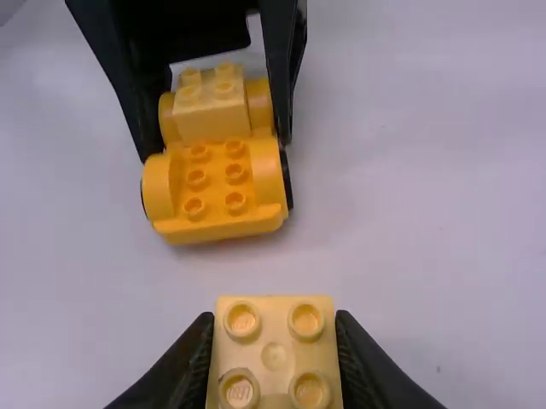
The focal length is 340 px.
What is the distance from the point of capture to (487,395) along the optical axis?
0.103 m

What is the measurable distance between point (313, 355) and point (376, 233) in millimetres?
72

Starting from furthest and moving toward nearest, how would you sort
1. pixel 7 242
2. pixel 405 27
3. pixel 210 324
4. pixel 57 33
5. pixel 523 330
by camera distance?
pixel 57 33, pixel 405 27, pixel 7 242, pixel 523 330, pixel 210 324

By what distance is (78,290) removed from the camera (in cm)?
14.5

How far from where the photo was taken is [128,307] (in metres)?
0.137

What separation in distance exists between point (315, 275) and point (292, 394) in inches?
2.34

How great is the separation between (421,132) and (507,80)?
0.227 ft

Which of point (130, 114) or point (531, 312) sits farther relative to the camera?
point (130, 114)

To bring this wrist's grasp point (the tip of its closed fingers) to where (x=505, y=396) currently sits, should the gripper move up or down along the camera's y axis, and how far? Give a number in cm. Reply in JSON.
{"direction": "down", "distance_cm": 2.4}

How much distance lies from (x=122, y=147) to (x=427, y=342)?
0.187 meters

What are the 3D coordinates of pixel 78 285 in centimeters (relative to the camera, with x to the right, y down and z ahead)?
(-8.7, 3.4, 14.6)

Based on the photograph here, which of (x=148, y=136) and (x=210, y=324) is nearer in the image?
(x=210, y=324)

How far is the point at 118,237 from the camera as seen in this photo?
160 mm

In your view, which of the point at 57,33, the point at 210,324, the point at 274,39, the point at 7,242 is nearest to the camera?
the point at 210,324

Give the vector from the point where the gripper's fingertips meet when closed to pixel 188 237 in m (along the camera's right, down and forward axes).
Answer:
(-0.035, -0.023, 0.042)

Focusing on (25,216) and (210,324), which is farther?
(25,216)

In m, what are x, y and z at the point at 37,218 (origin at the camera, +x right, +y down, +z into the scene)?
(-0.124, 0.005, 0.174)

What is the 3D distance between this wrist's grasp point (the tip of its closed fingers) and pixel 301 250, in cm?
5.2

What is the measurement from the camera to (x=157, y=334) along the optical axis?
0.422 ft

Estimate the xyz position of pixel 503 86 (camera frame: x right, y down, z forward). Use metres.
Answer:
(0.132, -0.070, 0.190)

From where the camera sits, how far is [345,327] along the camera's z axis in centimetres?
8.0

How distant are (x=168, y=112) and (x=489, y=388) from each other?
0.161 metres

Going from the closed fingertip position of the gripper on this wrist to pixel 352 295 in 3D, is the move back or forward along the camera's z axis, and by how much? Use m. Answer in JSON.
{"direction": "forward", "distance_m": 0.033}

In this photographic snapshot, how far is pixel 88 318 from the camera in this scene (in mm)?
136

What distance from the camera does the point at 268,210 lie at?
13.3 centimetres

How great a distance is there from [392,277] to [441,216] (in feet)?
0.124

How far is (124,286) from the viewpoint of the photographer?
0.143m
